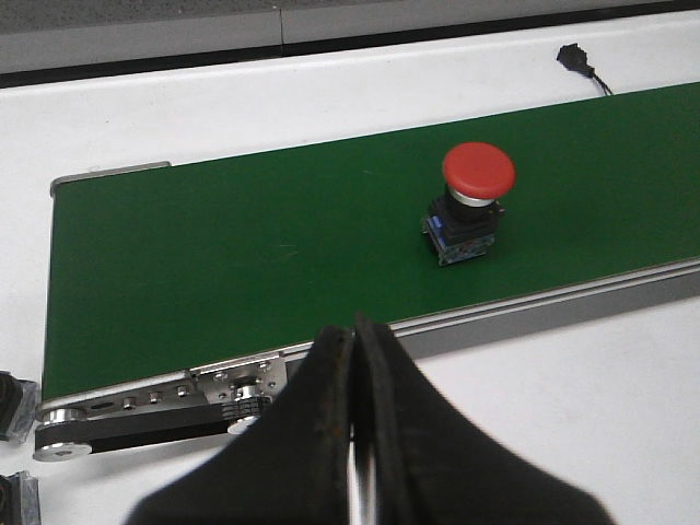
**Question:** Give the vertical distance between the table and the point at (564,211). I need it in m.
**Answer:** 0.069

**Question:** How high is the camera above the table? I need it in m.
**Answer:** 0.358

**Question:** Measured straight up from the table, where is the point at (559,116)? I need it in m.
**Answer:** 0.069

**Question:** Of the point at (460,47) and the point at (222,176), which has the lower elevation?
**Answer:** point at (460,47)

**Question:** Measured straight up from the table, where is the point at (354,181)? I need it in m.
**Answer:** 0.067

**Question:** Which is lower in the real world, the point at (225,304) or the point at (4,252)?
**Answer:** point at (4,252)

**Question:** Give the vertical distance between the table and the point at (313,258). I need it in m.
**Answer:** 0.068

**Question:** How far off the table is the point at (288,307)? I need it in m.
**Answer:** 0.068

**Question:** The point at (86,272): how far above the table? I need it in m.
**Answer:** 0.067

